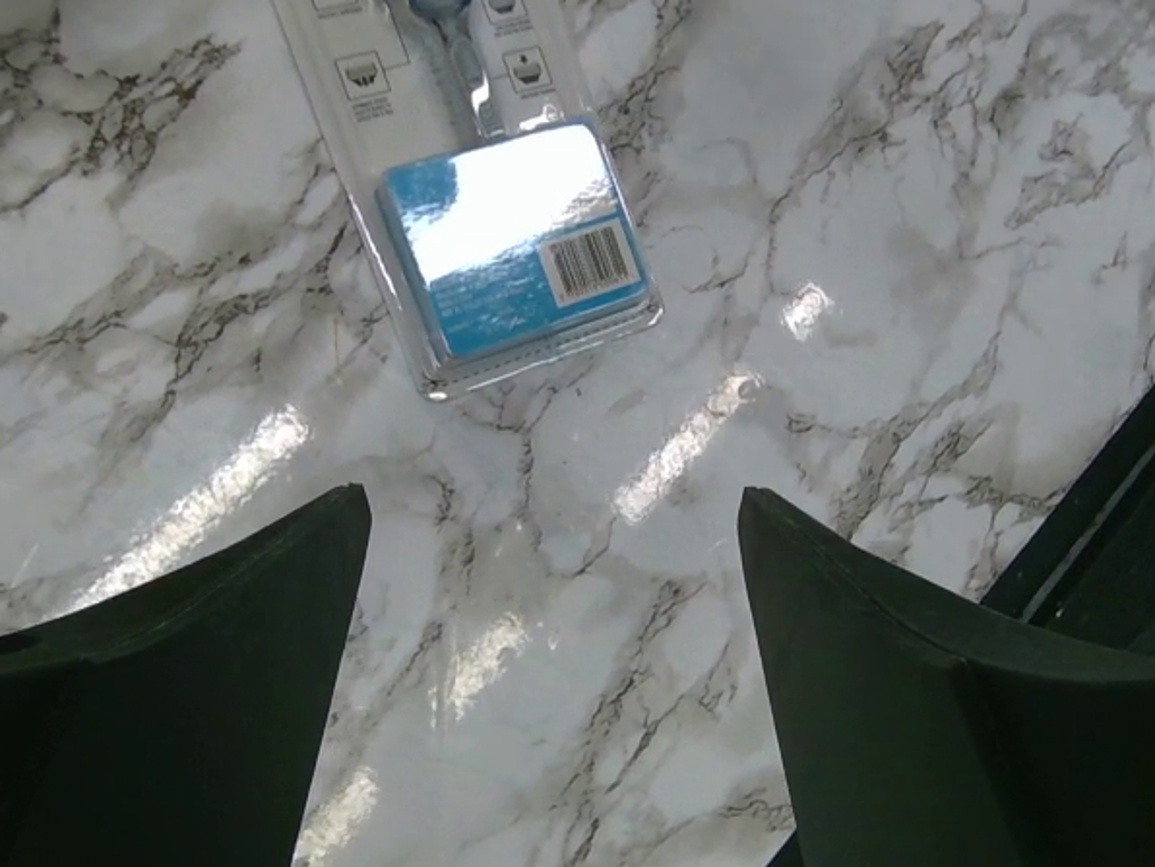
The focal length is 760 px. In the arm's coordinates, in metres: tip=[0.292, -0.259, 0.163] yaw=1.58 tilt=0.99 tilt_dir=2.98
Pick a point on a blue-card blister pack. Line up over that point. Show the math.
Blue-card blister pack: pixel (431, 43)
Going straight down, the gripper lands at: (470, 495)
Error right in the picture ≈ -0.018 m
Error up in the picture ≈ 0.172 m
Picture right, in the arm's axes = (cos(yaw), sin(yaw)) = (cos(1.58), sin(1.58)) = (-0.009, 1.000)
Picture up, in the arm's axes = (-sin(yaw), cos(yaw)) = (-1.000, -0.009)
Move = error right * picture right + error up * picture up = -0.018 * (-0.009, 1.000) + 0.172 * (-1.000, -0.009) = (-0.172, -0.020) m
Target = tip + move = (0.292, -0.259) + (-0.172, -0.020) = (0.120, -0.279) m
Distance to move = sqrt((-0.172)^2 + (-0.020)^2) = 0.173 m
Already lined up (within 0.02 m)? 0.173 >= 0.02, so no
